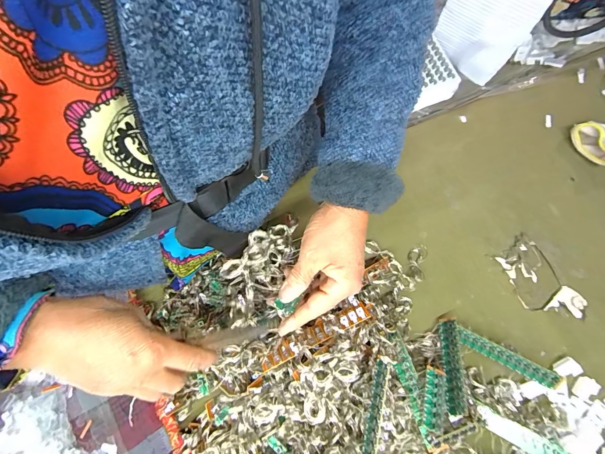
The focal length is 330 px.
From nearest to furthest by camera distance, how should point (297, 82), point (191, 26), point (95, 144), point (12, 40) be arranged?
point (12, 40), point (191, 26), point (95, 144), point (297, 82)

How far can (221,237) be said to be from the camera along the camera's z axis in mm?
315

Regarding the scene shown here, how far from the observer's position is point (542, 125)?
509mm

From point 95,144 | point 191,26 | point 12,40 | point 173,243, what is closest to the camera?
point 12,40

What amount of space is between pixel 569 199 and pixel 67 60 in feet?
1.935

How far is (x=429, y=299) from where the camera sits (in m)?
0.449

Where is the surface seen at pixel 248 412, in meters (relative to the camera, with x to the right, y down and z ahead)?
(-0.059, 0.203, 0.360)

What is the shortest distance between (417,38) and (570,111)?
0.398 meters

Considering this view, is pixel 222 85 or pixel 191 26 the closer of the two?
pixel 191 26

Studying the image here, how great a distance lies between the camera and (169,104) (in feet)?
0.534

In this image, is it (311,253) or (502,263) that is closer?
(311,253)

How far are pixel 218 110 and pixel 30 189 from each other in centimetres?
9.8

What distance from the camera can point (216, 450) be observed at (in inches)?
12.95

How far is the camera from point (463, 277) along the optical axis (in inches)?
17.61

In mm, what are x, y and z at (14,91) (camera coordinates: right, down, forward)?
(-110, -52, 125)

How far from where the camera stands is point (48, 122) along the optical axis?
14.6 centimetres

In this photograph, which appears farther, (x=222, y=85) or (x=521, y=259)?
(x=521, y=259)

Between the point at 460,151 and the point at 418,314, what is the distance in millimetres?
256

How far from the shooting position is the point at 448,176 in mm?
493

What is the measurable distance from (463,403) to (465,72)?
20.26 inches

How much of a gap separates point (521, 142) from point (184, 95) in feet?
1.741

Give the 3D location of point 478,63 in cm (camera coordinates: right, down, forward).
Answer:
(29.1, -27.1, 54.3)

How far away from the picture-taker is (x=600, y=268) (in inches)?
17.48
